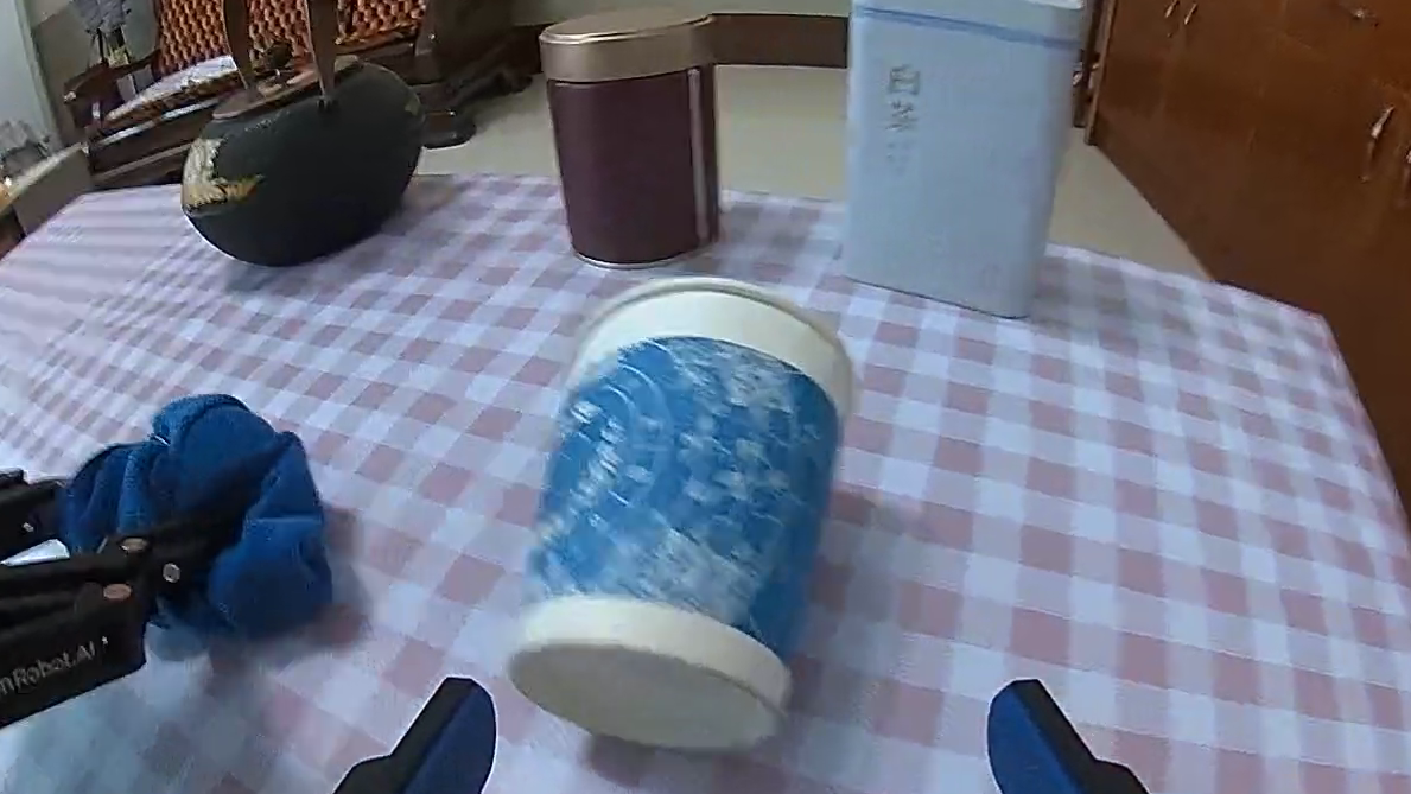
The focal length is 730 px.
Prompt: I'm wondering whether the blue-and-white paper cup is less wide than 2 centimetres. Answer in JSON.
Response: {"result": false}

Prompt: Length of the blue-and-white paper cup (longest side), in cm? Answer in JSON.
Response: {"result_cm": 9.6}

Prompt: Please determine how far apart the long wooden sideboard @ (1254, 61) and the blue-and-white paper cup @ (707, 398) are. Report lengths in cm. Answer in JSON.
Response: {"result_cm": 145.5}

Prompt: From where the camera stands, is the blue-and-white paper cup or the long wooden sideboard closer? Answer in JSON.
Response: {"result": "blue-and-white paper cup"}

